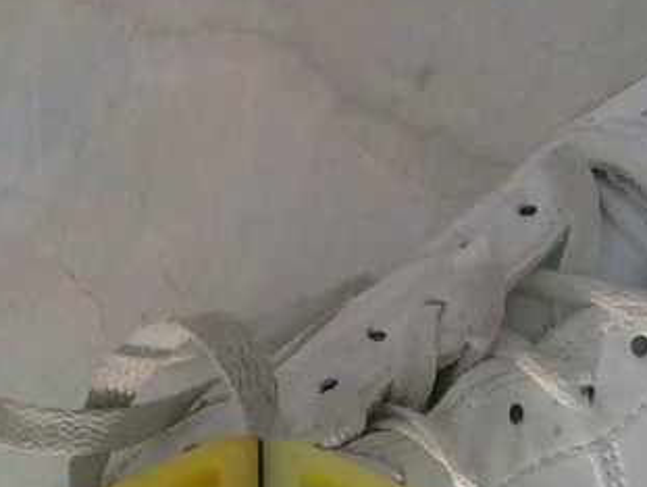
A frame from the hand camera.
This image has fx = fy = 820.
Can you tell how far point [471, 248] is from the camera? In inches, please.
6.3 inches
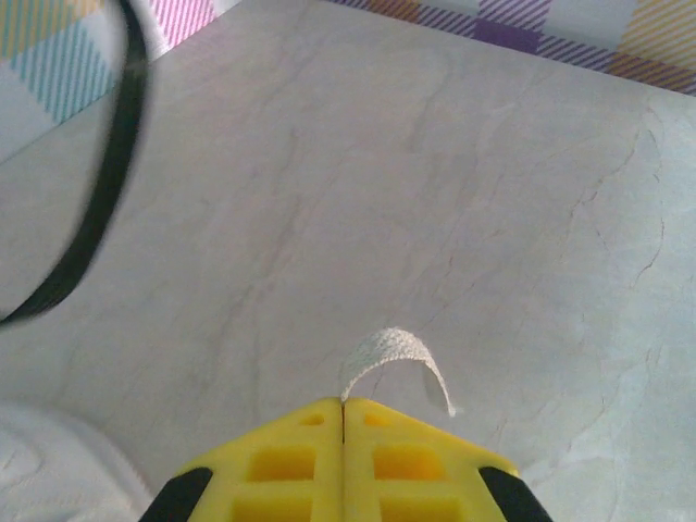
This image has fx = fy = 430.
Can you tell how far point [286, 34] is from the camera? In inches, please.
21.8 inches
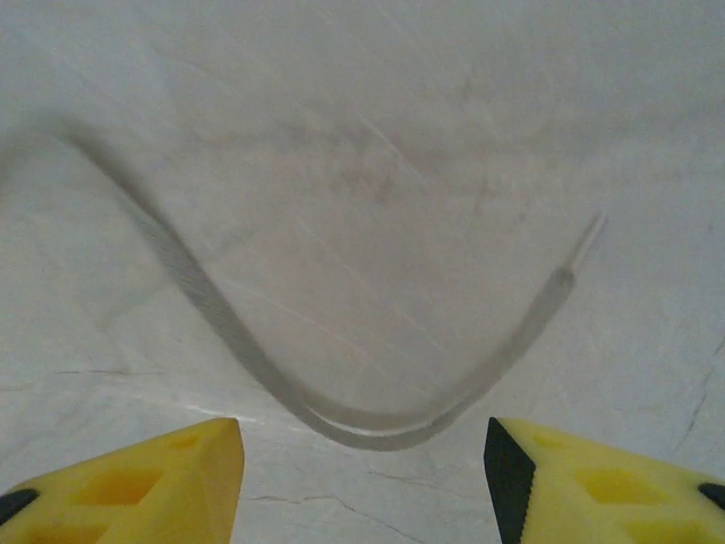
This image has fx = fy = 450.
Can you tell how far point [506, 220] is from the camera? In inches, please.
5.1 inches
